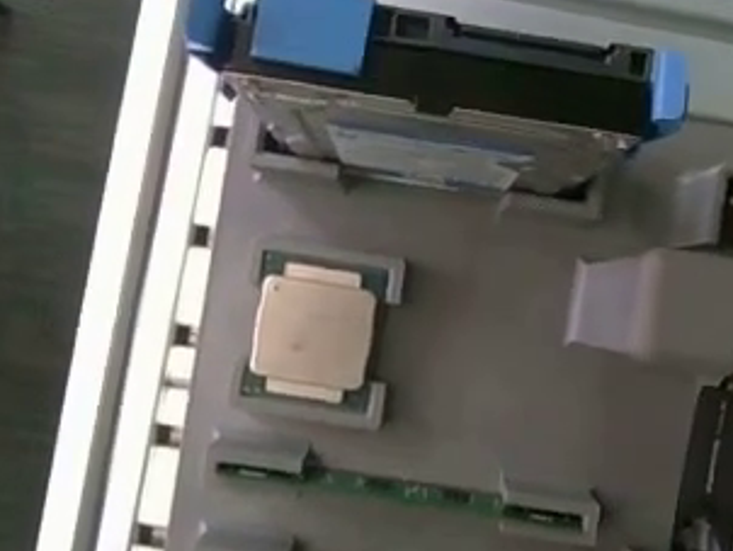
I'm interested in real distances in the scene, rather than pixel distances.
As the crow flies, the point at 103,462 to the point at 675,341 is 25 cm.
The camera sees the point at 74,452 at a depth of 39 cm.
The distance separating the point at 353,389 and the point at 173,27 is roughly 16 cm.
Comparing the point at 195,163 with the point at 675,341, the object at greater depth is the point at 195,163.
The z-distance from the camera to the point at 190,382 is 38 cm.
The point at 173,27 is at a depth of 39 cm.
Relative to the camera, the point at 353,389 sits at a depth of 36 cm.
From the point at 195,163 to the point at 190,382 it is 9 cm.
